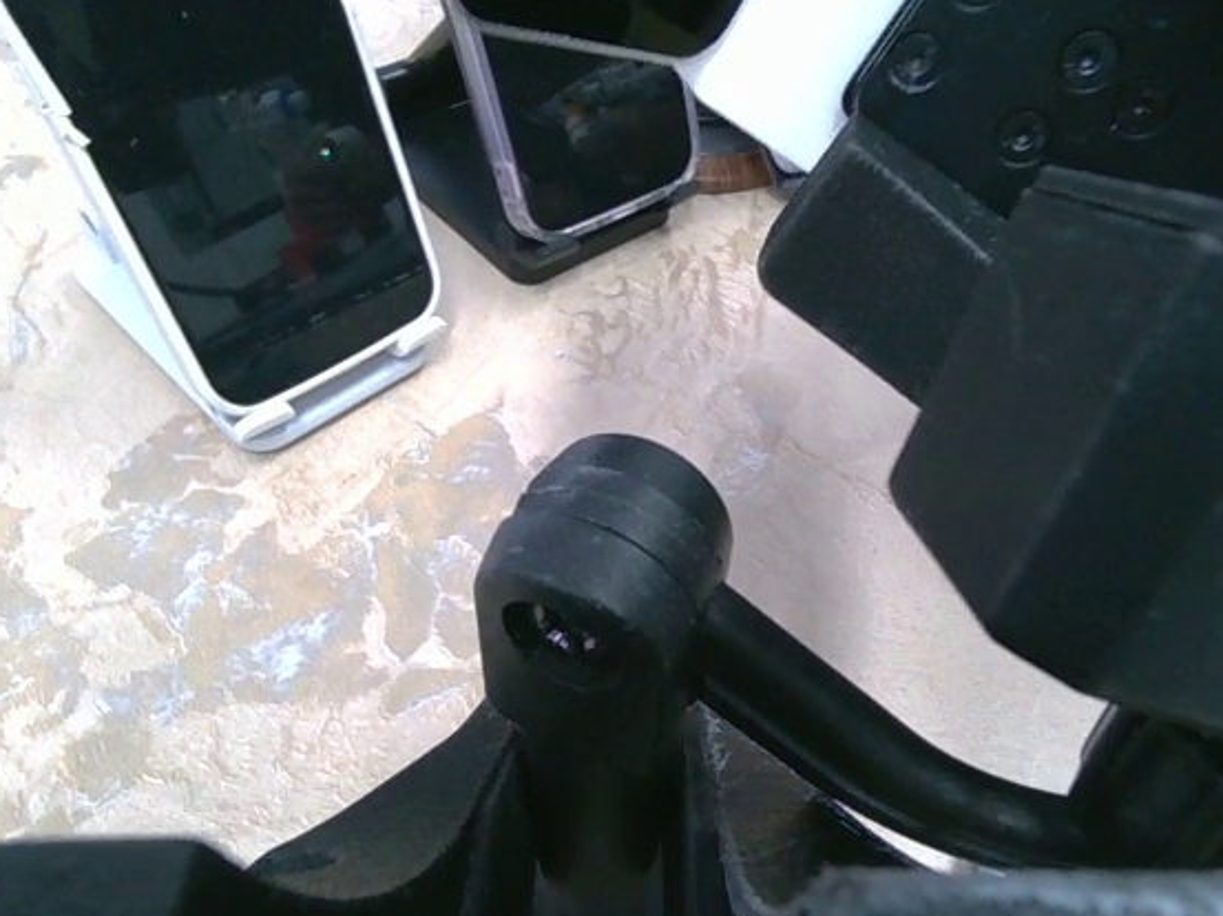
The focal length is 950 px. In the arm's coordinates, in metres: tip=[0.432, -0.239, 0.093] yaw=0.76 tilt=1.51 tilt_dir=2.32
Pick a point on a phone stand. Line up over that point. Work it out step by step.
Phone stand: pixel (423, 85)
Where the gripper would land: (627, 853)
Gap right in the image: about -0.082 m
Gap up in the image: about 0.268 m
Image right, in the arm's axes = (cos(yaw), sin(yaw)) = (cos(0.76), sin(0.76)) = (0.725, 0.689)
Image up, in the arm's axes = (-sin(yaw), cos(yaw)) = (-0.689, 0.725)
Move = gap right * image right + gap up * image up = -0.082 * (0.725, 0.689) + 0.268 * (-0.689, 0.725) = (-0.244, 0.138) m
Target = tip + move = (0.432, -0.239) + (-0.244, 0.138) = (0.188, -0.101) m
Distance to move = sqrt((-0.244)^2 + 0.138^2) = 0.280 m
Lined up to begin with (within 0.02 m)? 0.280 >= 0.02, so no
